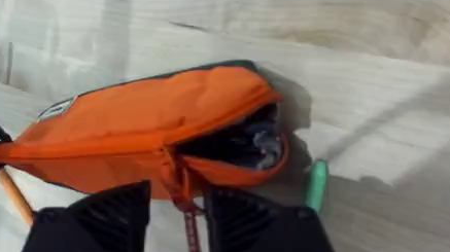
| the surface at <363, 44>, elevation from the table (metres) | 0.000 |
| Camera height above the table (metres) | 0.255 |
